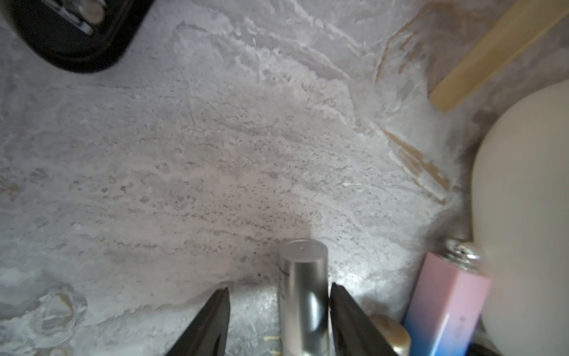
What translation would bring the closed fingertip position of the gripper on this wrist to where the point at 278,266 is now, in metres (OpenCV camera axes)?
(-0.001, -0.010, 0.007)

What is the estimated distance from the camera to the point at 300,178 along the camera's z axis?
9.8cm

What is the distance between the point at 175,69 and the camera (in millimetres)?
86

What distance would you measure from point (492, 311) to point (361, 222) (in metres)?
0.078

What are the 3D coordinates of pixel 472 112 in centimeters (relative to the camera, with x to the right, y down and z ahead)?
(9.9, -3.3, 10.2)

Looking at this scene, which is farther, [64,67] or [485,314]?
[485,314]

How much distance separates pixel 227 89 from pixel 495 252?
0.142 meters

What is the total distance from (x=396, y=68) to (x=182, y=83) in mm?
100

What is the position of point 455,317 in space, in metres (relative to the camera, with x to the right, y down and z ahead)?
(0.082, 0.059, 0.093)

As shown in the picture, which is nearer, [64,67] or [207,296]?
[64,67]

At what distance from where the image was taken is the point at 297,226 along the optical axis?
0.330 feet

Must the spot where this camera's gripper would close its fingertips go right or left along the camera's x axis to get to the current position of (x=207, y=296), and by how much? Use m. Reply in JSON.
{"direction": "left", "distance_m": 0.036}

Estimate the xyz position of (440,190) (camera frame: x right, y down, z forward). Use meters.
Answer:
(0.086, 0.004, 0.106)

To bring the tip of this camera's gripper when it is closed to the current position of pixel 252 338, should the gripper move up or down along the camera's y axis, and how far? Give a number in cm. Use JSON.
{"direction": "down", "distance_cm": 2.7}

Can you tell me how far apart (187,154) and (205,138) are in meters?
0.011

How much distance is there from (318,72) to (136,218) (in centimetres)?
10.5

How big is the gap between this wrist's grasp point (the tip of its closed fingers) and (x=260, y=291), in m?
0.013

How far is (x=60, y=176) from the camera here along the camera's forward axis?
87 mm

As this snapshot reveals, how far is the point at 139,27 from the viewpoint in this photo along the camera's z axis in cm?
8.3

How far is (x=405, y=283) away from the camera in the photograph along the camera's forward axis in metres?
0.111

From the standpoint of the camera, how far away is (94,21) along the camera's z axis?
0.068 meters

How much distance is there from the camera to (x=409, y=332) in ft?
0.350

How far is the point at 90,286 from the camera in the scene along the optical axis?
0.094 meters

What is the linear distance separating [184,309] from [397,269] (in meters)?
0.114

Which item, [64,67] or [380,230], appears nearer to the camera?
[64,67]
